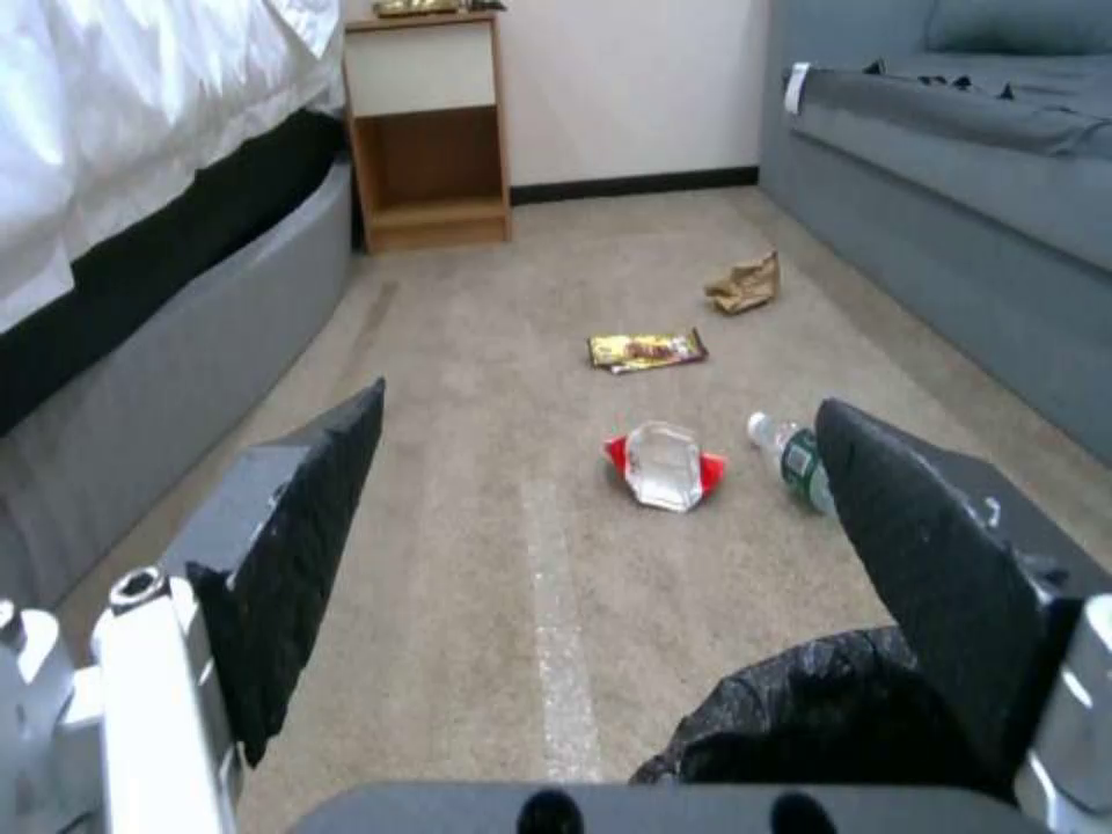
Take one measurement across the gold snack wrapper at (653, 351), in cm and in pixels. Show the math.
True size ≈ 20.9 cm
Endpoints: (590, 356), (705, 347)
Apparent size = sqrt((705 - 590)^2 + (356 - 347)^2) = 115 px
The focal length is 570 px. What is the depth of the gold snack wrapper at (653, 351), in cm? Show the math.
Distance = focal length * true size / apparent size = 570 * 20.9 / 115 = 103.6 cm
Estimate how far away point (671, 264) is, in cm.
136.1
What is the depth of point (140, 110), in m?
0.659
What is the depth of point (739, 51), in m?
1.725
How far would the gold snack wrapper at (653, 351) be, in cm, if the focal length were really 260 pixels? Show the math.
Distance = focal length * true size / apparent size = 260 * 20.9 / 115 = 47.3 cm
